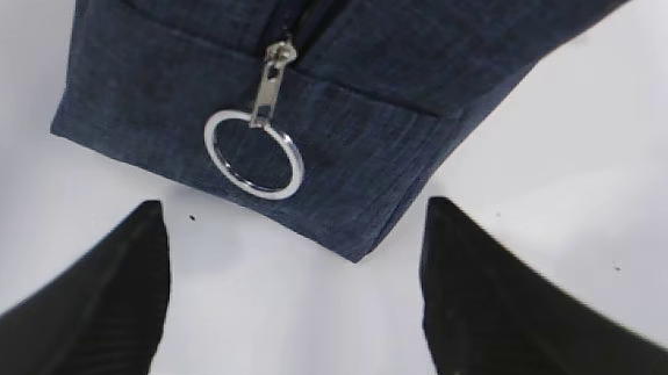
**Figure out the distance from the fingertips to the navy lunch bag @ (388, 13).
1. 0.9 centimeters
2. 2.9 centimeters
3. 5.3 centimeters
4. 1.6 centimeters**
3

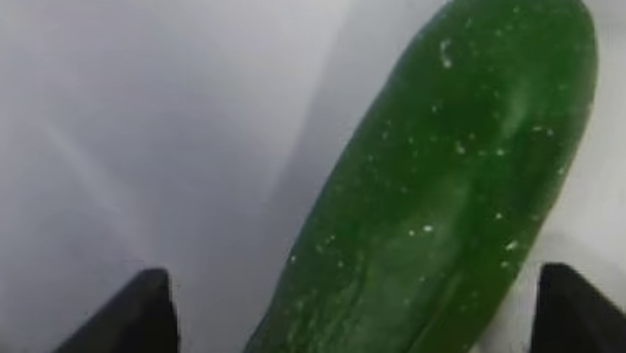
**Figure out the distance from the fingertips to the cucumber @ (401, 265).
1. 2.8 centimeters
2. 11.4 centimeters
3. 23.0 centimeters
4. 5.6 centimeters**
1

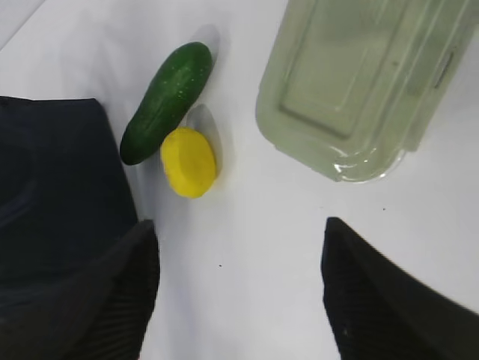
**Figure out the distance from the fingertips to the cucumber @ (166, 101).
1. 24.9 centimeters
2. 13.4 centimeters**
1

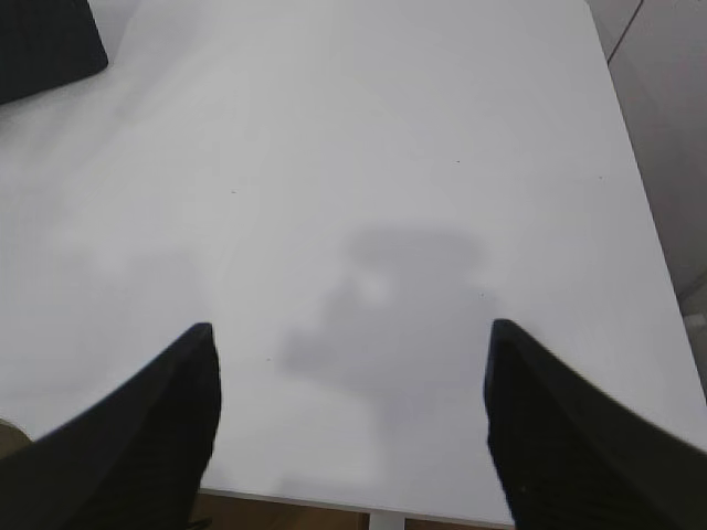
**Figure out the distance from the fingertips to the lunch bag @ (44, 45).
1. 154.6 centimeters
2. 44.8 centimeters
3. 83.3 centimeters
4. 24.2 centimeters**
2

